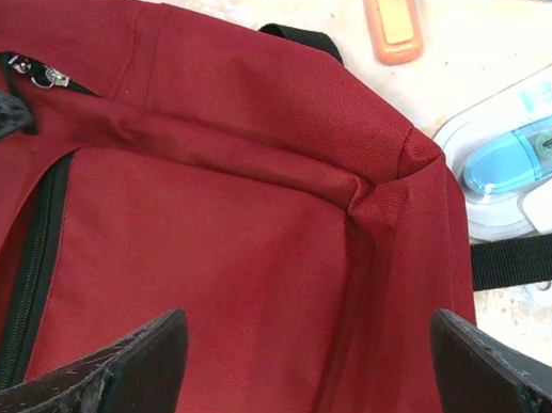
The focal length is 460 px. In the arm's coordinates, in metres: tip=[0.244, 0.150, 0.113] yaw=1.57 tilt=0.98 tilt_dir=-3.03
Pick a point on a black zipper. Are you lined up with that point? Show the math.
Black zipper: at (42, 243)
Where the gripper would land if lowered straight down: (332, 312)
Error right in the image ≈ -0.145 m
Error up in the image ≈ 0.033 m
Image right, in the arm's axes = (cos(yaw), sin(yaw)) = (cos(1.57), sin(1.57)) = (0.001, 1.000)
Image up, in the arm's axes = (-sin(yaw), cos(yaw)) = (-1.000, 0.001)
Move = error right × image right + error up × image up = -0.145 × (0.001, 1.000) + 0.033 × (-1.000, 0.001) = (-0.033, -0.145) m
Target = tip + move = (0.244, 0.150) + (-0.033, -0.145) = (0.211, 0.005) m
Length of the move = √((-0.033)² + (-0.145)²) = 0.149 m
Lined up (within 0.02 m)? 0.149 ≥ 0.02, so no
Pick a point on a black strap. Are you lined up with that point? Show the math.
Black strap: at (312, 38)
Where the gripper would land if lowered straight down: (332, 312)
Error right in the image ≈ -0.012 m
Error up in the image ≈ 0.142 m
Image right, in the arm's axes = (cos(yaw), sin(yaw)) = (cos(1.57), sin(1.57)) = (0.001, 1.000)
Image up, in the arm's axes = (-sin(yaw), cos(yaw)) = (-1.000, 0.001)
Move = error right × image right + error up × image up = -0.012 × (0.001, 1.000) + 0.142 × (-1.000, 0.001) = (-0.142, -0.012) m
Target = tip + move = (0.244, 0.150) + (-0.142, -0.012) = (0.102, 0.138) m
Length of the move = √((-0.142)² + (-0.012)²) = 0.143 m
Lined up (within 0.02 m)? 0.143 ≥ 0.02, so no
